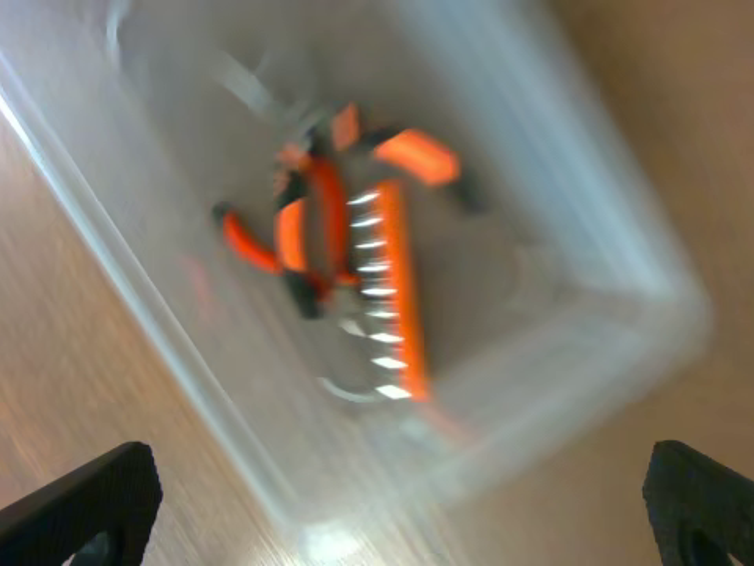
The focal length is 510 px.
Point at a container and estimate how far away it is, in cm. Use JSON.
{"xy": [564, 301], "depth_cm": 29.3}
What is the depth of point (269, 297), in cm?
29.8
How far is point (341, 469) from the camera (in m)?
0.304
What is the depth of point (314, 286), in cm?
28.4
